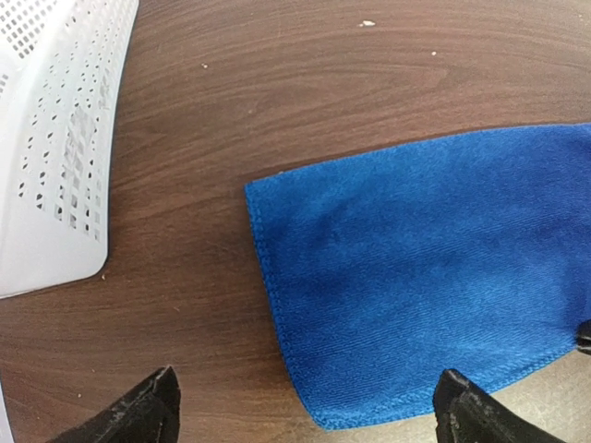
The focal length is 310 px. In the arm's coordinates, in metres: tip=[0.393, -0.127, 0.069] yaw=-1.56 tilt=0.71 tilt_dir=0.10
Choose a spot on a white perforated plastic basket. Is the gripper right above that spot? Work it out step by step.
White perforated plastic basket: at (62, 46)
Where the gripper would land: (314, 368)
Gap right in the image ≈ -0.118 m
Gap up in the image ≈ 0.140 m
Image right, in the arm's axes = (cos(yaw), sin(yaw)) = (cos(-1.56), sin(-1.56)) = (0.011, -1.000)
Image up, in the arm's axes = (-sin(yaw), cos(yaw)) = (1.000, 0.011)
Move = gap right * image right + gap up * image up = -0.118 * (0.011, -1.000) + 0.140 * (1.000, 0.011) = (0.139, 0.120) m
Goal = tip + move = (0.393, -0.127) + (0.139, 0.120) = (0.532, -0.007) m
Length of the move = sqrt(0.139^2 + 0.120^2) = 0.184 m
Lined up (within 0.02 m)? 0.184 >= 0.02, so no
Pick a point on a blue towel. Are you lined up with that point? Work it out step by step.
Blue towel: at (416, 260)
Where the gripper would land: (314, 368)
Gap right in the image ≈ 0.052 m
Gap up in the image ≈ 0.052 m
Image right, in the arm's axes = (cos(yaw), sin(yaw)) = (cos(-1.56), sin(-1.56)) = (0.011, -1.000)
Image up, in the arm's axes = (-sin(yaw), cos(yaw)) = (1.000, 0.011)
Move = gap right * image right + gap up * image up = 0.052 * (0.011, -1.000) + 0.052 * (1.000, 0.011) = (0.053, -0.051) m
Goal = tip + move = (0.393, -0.127) + (0.053, -0.051) = (0.446, -0.178) m
Length of the move = sqrt(0.053^2 + (-0.051)^2) = 0.074 m
Lined up (within 0.02 m)? 0.074 >= 0.02, so no
